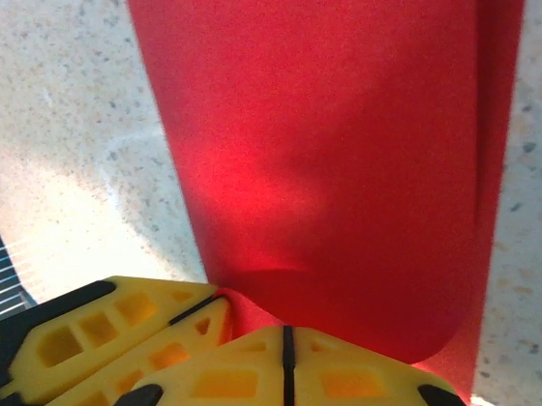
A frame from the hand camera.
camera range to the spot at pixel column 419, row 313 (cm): 8.2
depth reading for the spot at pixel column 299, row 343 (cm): 7.7
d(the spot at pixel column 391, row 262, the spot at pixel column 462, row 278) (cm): 1.5
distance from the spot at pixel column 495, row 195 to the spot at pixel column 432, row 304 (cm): 2.9
